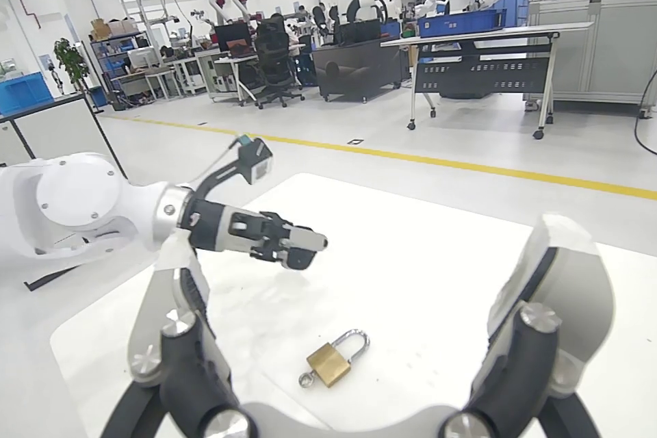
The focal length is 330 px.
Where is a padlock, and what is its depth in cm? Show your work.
Pixel: (328, 365)
Endpoints: (300, 385), (367, 335)
Size in the image = √((367 − 300)² + (385 − 335)²) = 84 px
Physical size ≈ 10.0 cm
Distance = focal length × physical size ÷ size in the image = 330 × 10.0 ÷ 84 = 39.3 cm
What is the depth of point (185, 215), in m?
0.35
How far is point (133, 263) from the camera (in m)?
2.15
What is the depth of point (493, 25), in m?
2.41
